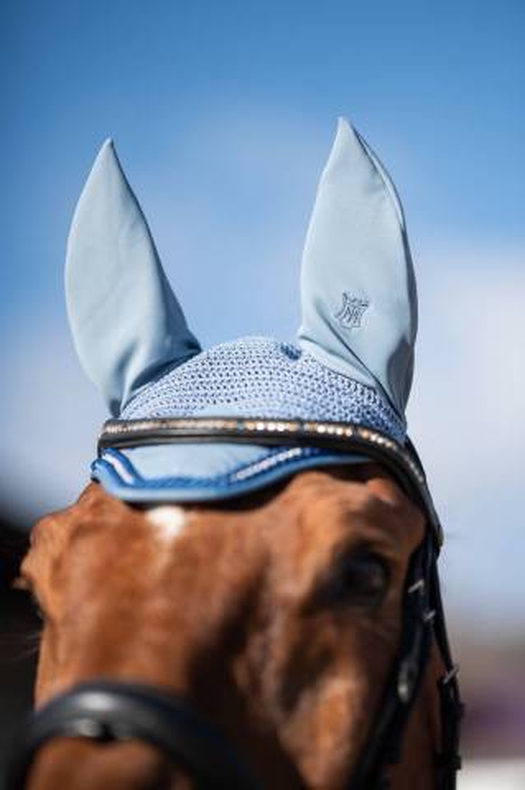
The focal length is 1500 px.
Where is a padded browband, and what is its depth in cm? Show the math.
Pixel: (283, 436)
Edges: (109, 420), (422, 466)
Span in pixels = √((422 - 109)² + (466 - 420)²) = 316 px
Real span ≈ 19.1 cm
Distance from the camera = focal length × real span / span in pixels = 1500 × 19.1 / 316 = 90.7 cm
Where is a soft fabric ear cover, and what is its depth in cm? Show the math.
Pixel: (359, 275)
Edges: (343, 120), (402, 413)
Span in pixels = √((402 - 343)² + (413 - 120)²) = 299 px
Real span ≈ 19.8 cm
Distance from the camera = focal length × real span / span in pixels = 1500 × 19.8 / 299 = 99.3 cm
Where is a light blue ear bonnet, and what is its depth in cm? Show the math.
Pixel: (247, 367)
Edges: (89, 374), (412, 285)
Span in pixels = √((412 - 89)² + (374 - 285)²) = 335 px
Real span ≈ 22.2 cm
Distance from the camera = focal length × real span / span in pixels = 1500 × 22.2 / 335 = 99.4 cm
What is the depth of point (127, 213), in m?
1.058
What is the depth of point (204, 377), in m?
0.963
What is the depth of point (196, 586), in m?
0.794
